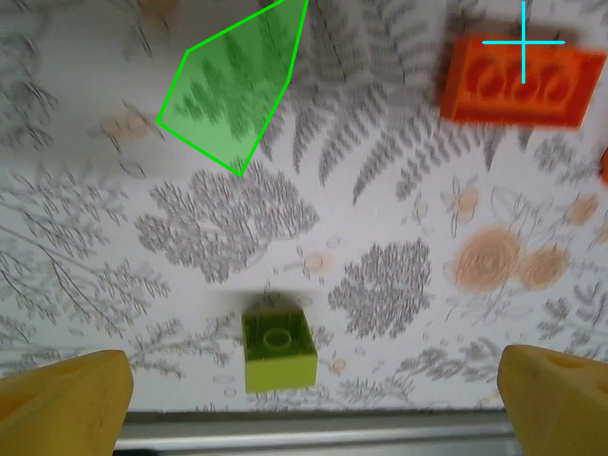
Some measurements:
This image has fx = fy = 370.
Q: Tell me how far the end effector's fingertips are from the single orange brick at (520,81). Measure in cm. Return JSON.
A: {"estimate_cm": 13.8}
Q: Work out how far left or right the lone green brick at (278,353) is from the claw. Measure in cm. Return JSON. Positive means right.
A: {"right_cm": -1.5}
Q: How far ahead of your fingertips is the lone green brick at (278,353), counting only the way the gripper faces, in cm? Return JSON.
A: {"estimate_cm": 5.2}
